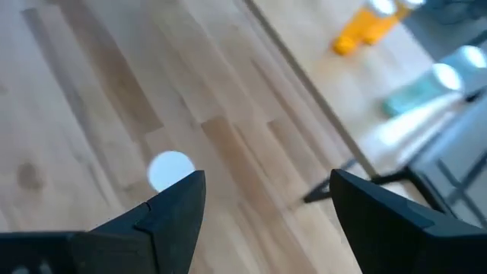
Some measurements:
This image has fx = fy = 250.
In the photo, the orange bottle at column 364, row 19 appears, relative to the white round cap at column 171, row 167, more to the right.
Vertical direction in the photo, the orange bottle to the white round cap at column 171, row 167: down.
